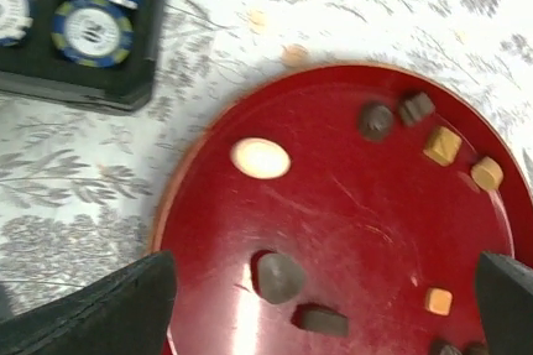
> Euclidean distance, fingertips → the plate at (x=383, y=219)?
roughly 25.7 centimetres
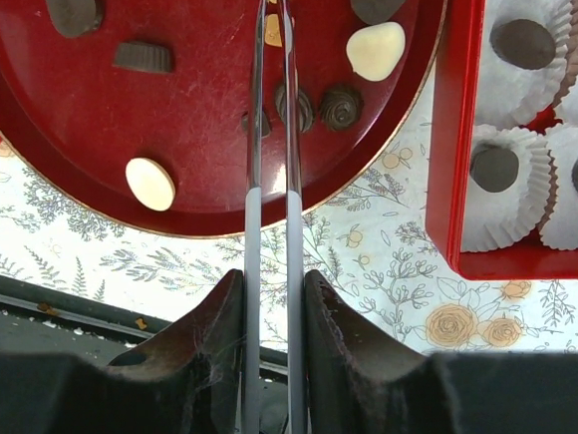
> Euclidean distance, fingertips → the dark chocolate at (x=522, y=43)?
roughly 21.3 centimetres
